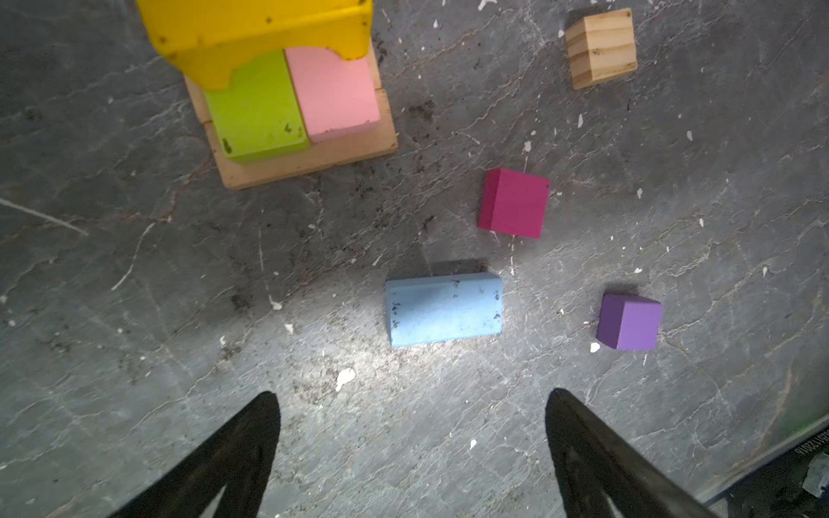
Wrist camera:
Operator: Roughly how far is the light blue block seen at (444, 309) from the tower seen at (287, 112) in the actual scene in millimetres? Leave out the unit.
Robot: 106
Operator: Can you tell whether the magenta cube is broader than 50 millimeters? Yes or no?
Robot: No
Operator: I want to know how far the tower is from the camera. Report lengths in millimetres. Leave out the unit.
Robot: 107
